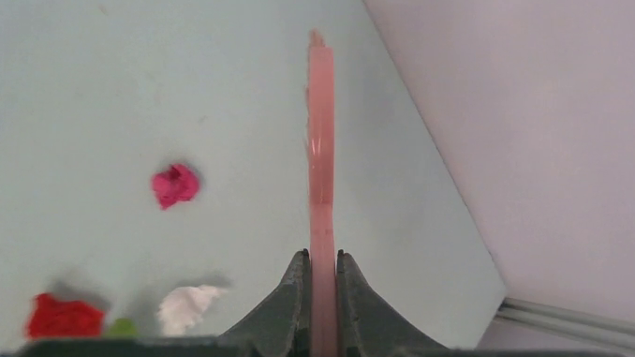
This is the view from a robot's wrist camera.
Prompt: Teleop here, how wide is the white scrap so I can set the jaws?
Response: About 1.9 in across.

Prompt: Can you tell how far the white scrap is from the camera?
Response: I'd say 13.3 in.

